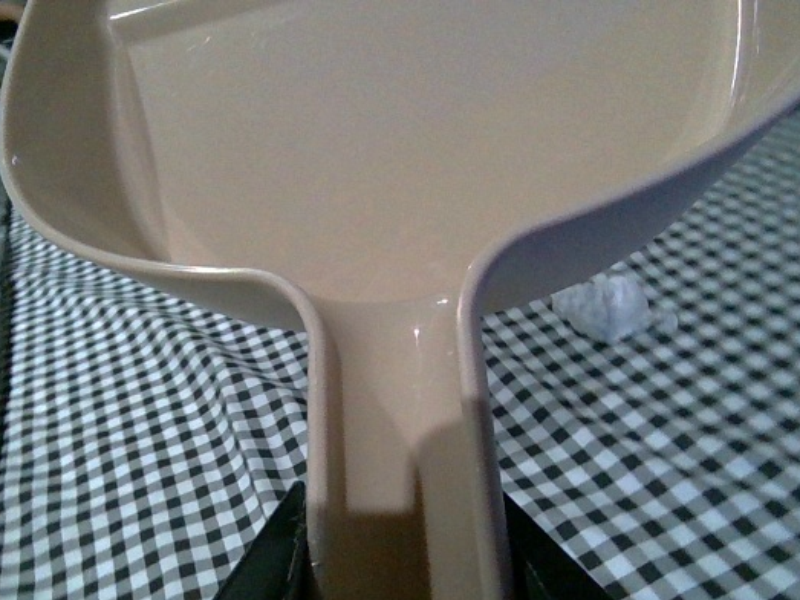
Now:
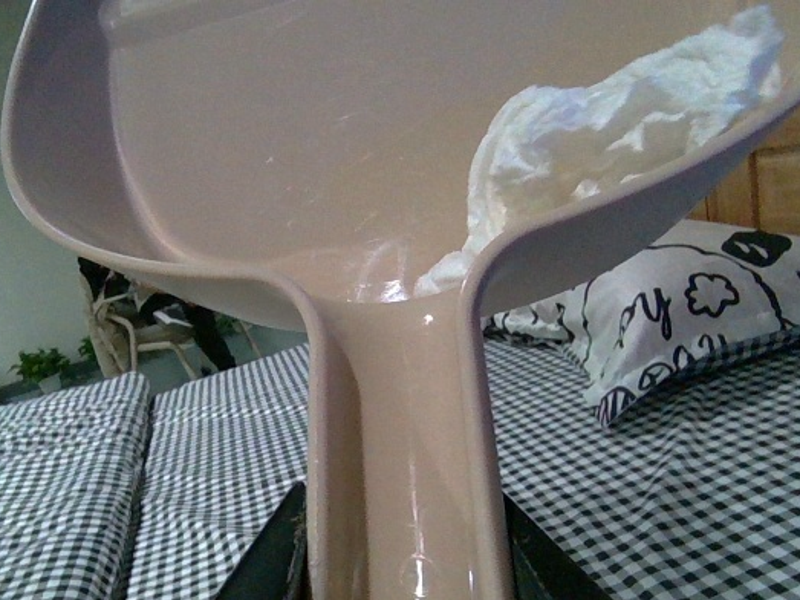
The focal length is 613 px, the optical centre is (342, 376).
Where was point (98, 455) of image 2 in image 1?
out of view
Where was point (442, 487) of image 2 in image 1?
moved
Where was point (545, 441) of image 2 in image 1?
hidden
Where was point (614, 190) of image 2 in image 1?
moved
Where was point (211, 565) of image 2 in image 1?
[110, 349]
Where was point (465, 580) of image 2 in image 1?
moved
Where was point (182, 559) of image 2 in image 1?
[73, 343]
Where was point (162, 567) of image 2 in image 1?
[49, 352]
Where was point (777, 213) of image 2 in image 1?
out of view
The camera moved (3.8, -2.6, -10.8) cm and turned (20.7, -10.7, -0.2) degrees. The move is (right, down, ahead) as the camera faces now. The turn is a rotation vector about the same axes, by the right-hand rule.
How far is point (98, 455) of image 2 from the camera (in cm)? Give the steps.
In image 1: out of view, so can't triangulate
Estimated depth ~ 110.0 cm
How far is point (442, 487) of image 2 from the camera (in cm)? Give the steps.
In image 1: it moved, so can't triangulate
Estimated depth ~ 9.1 cm
